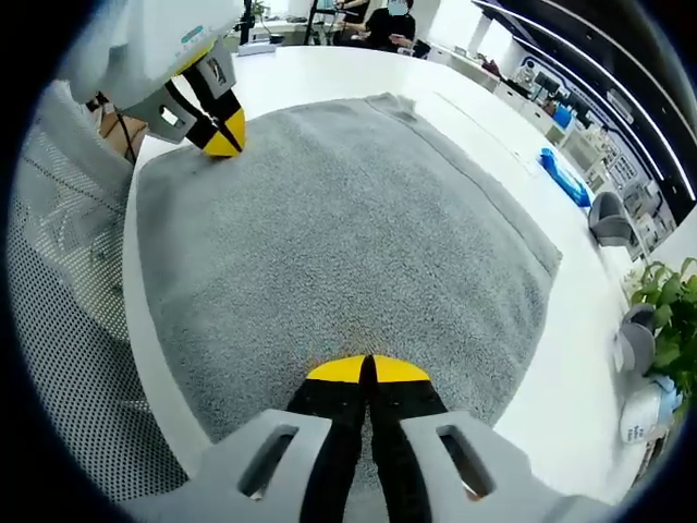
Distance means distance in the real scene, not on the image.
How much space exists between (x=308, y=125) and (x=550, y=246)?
330 mm

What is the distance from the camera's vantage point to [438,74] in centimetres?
58.7

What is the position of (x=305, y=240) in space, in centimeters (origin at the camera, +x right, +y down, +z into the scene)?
(-3.7, -0.9, 14.9)

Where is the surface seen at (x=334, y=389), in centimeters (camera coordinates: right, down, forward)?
(-1.0, 5.0, 7.4)

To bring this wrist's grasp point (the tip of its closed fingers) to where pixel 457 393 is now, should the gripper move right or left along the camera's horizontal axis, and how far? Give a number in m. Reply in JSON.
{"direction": "right", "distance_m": 0.050}

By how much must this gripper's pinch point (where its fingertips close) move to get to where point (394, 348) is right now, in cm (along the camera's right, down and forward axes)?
(0.8, 0.0, -0.1)

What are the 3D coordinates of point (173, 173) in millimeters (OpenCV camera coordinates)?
(-177, -76, 153)

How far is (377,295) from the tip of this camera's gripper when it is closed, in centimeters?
3.2

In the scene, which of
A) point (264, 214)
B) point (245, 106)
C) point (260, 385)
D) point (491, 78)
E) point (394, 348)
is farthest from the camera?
point (491, 78)

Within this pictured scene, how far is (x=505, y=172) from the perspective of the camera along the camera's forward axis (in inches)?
11.20

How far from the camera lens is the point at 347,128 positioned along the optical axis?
0.762 feet

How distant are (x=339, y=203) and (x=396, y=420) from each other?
0.148 metres

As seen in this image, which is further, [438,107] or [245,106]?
[438,107]

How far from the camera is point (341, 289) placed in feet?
0.453

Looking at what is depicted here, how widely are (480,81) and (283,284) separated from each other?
3.409 metres

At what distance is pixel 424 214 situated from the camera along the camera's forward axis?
0.611ft

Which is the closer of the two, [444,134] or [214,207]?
[214,207]

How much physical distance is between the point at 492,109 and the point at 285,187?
2.293 feet

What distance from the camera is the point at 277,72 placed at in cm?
31.5

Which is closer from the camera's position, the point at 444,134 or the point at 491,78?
the point at 444,134

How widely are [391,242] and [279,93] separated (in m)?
0.286

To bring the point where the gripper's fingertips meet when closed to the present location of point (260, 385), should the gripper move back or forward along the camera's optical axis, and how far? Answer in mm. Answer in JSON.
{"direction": "back", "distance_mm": 28}

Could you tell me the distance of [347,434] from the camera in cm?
5.3

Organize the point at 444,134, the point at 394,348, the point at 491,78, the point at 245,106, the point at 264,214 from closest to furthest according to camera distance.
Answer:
the point at 394,348, the point at 264,214, the point at 245,106, the point at 444,134, the point at 491,78

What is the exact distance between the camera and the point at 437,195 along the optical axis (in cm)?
20.4

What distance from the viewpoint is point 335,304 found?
0.133m
